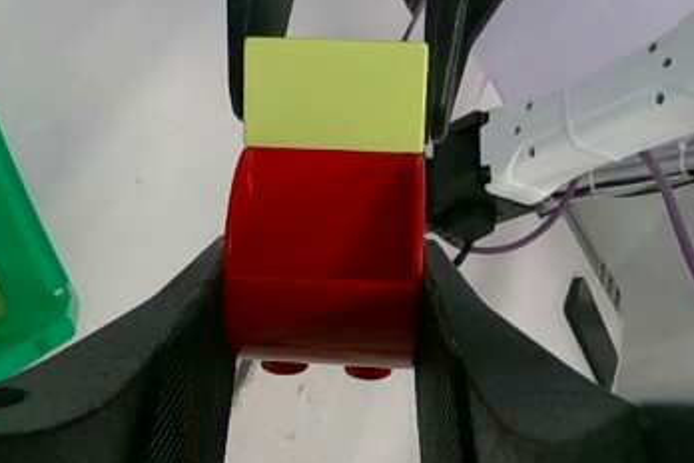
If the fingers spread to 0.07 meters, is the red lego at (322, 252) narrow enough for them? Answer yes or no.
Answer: Yes.
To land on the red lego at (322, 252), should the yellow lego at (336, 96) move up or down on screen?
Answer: Down.
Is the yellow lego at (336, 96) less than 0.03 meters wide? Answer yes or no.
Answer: Yes.
